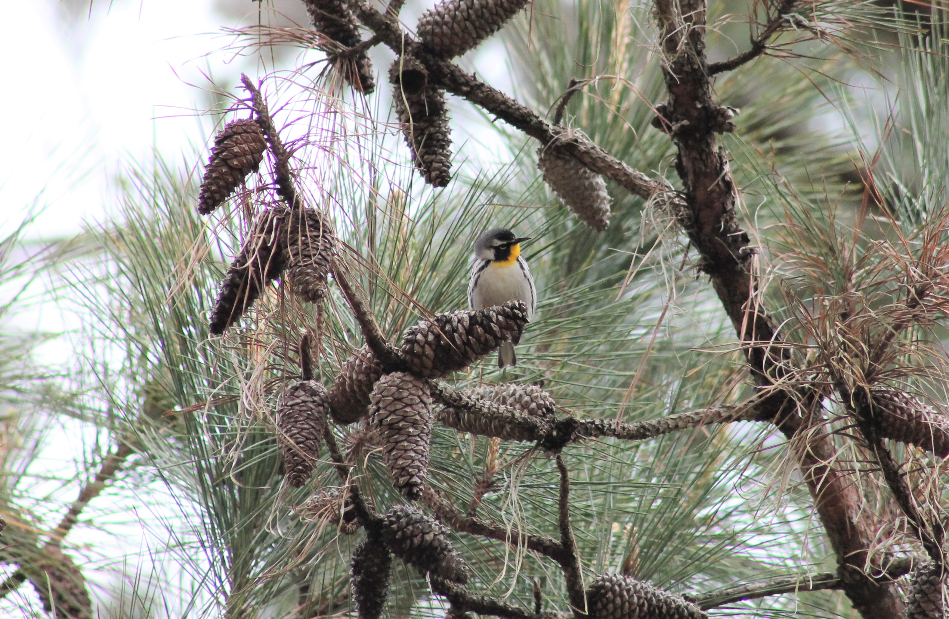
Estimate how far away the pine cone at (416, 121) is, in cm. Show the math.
Opposite edges: (410, 56), (438, 186)
Actual size ≈ 9.5 cm
Size in pixels = √((438 − 410)² + (186 − 56)²) = 133 px
Focal length ≈ 12520 px
Distance = focal length × actual size ÷ size in pixels = 12520 × 9.5 ÷ 133 = 894.3 cm
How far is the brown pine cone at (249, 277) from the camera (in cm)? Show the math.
Opposite edges: (287, 208), (214, 334)
Actual size ≈ 10.2 cm
Size in pixels = √((287 − 214)² + (334 − 208)²) = 146 px
Distance = focal length × actual size ÷ size in pixels = 12520 × 10.2 ÷ 146 = 874.7 cm
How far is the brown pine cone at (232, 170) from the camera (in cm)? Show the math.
Opposite edges: (242, 119), (209, 213)
Actual size ≈ 7.0 cm
Size in pixels = √((242 − 209)² + (213 − 119)²) = 100 px
Distance = focal length × actual size ÷ size in pixels = 12520 × 7.0 ÷ 100 = 876.4 cm
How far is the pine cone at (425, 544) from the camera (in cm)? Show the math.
Opposite edges: (383, 521), (468, 576)
Actual size ≈ 7.2 cm
Size in pixels = √((468 − 383)² + (576 − 521)²) = 101 px
Distance = focal length × actual size ÷ size in pixels = 12520 × 7.2 ÷ 101 = 892.5 cm
